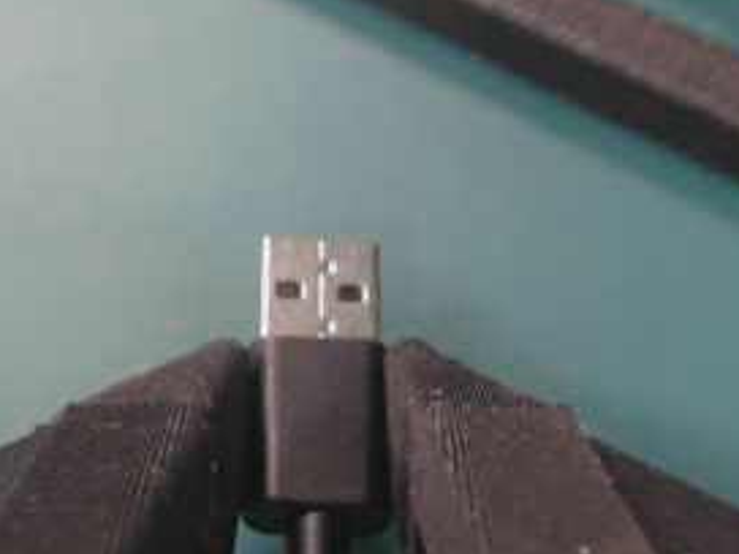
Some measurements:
| nearer of the point at (430, 262) and the point at (680, 552) | point at (680, 552) |
| the point at (297, 186) distance from lens (inches) | 7.0 |
| the point at (379, 354) camera distance (inches) | 6.4 |
| measured distance the point at (373, 248) to the point at (403, 96) (inches) | 1.0 |
| camera-to-point at (694, 471) distance (inches) | 6.5 |
